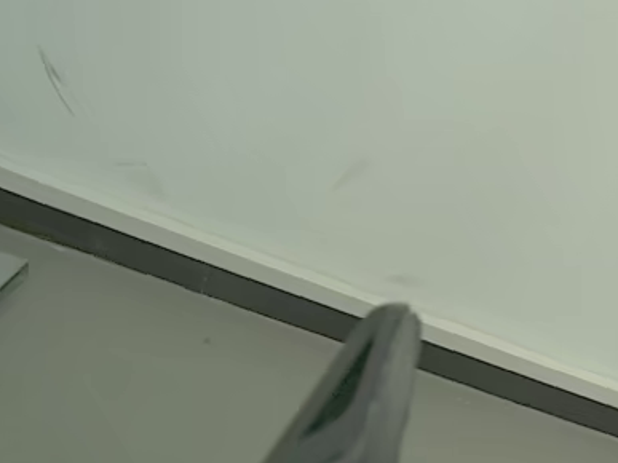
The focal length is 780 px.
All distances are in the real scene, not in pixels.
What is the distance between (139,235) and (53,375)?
0.157 meters

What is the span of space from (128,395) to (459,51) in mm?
409

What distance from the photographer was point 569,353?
0.774 metres

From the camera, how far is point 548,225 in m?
0.705

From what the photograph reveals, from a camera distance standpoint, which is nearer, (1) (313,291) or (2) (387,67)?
(2) (387,67)

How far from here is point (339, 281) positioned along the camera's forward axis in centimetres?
81.1

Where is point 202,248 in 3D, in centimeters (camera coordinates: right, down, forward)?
(-9.7, 1.7, 82.7)

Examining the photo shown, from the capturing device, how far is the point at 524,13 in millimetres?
617

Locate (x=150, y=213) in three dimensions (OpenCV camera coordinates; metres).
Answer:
(-0.143, -0.017, 0.832)

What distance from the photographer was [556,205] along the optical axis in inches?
27.25

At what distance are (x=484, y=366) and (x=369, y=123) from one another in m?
0.285

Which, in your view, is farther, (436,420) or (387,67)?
(436,420)

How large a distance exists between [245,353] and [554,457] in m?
0.328

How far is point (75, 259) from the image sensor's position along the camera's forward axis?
34.18 inches

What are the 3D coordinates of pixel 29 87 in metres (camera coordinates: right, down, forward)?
(-0.237, -0.128, 0.803)

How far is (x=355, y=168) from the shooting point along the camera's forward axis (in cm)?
74.0

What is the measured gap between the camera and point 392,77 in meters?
0.684

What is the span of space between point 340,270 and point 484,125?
8.60 inches

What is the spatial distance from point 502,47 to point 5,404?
1.619ft

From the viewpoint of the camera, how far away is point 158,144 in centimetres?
79.3
